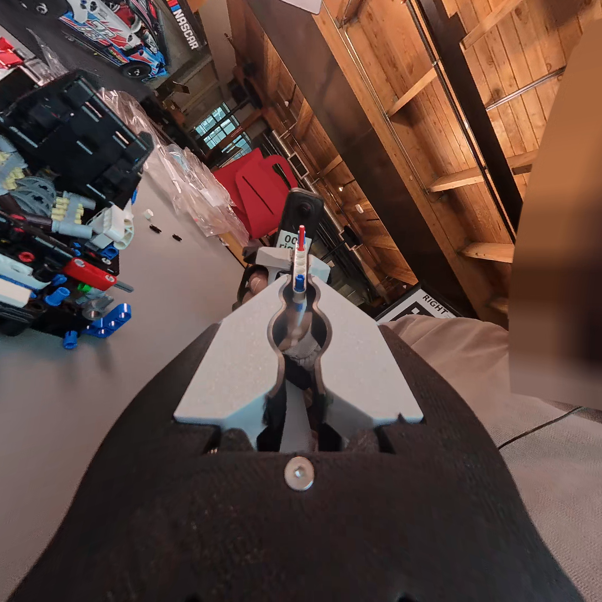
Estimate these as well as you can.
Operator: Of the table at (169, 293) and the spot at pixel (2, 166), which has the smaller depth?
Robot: the spot at pixel (2, 166)
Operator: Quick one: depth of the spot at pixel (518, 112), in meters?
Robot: 2.48 m
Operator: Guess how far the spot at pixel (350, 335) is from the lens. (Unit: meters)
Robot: 0.09 m
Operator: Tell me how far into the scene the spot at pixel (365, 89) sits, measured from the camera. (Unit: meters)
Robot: 3.48 m
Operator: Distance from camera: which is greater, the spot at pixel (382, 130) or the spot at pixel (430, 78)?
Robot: the spot at pixel (382, 130)
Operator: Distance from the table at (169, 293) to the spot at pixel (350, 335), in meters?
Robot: 0.23 m
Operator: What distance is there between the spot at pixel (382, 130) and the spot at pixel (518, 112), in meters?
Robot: 1.63 m
